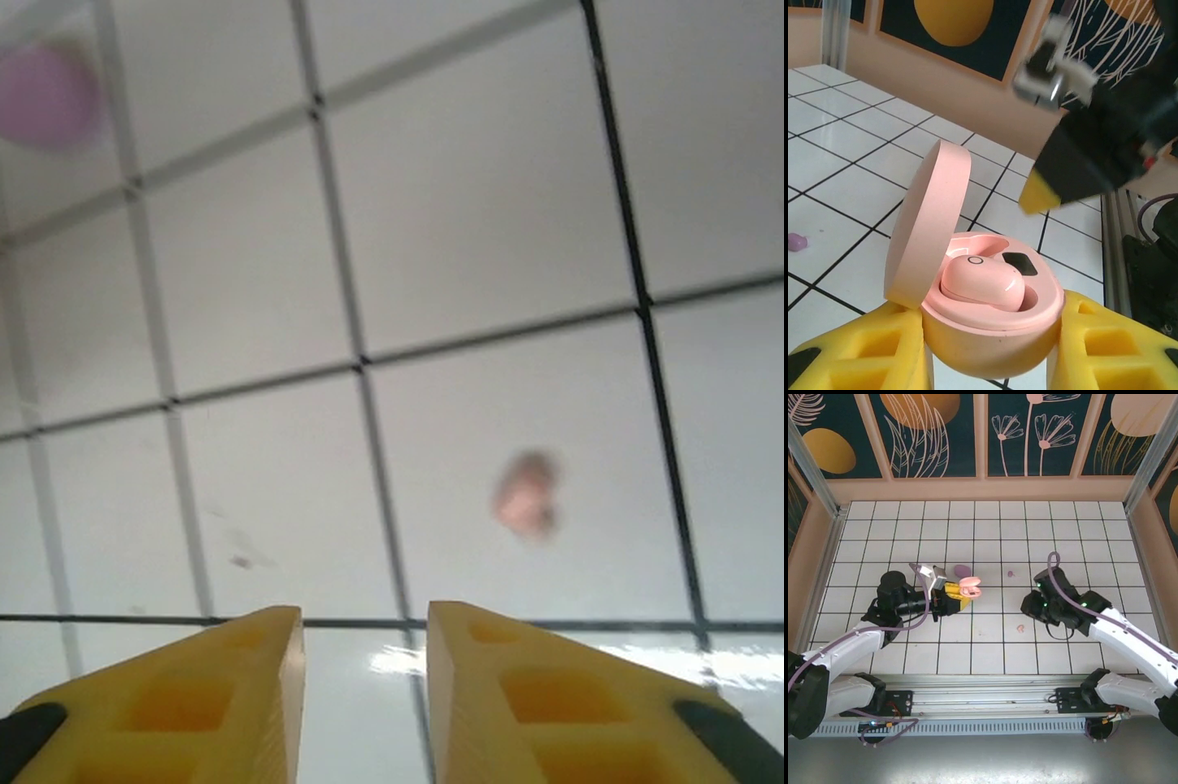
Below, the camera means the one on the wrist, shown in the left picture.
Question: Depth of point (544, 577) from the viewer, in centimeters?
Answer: 22.1 centimeters.

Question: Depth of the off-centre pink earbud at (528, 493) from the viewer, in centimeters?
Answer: 22.1 centimeters.

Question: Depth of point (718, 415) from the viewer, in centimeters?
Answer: 19.6 centimeters.

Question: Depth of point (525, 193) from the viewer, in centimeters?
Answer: 21.5 centimeters.

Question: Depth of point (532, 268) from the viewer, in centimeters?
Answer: 21.6 centimeters.

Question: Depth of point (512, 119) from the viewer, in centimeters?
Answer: 21.5 centimeters.

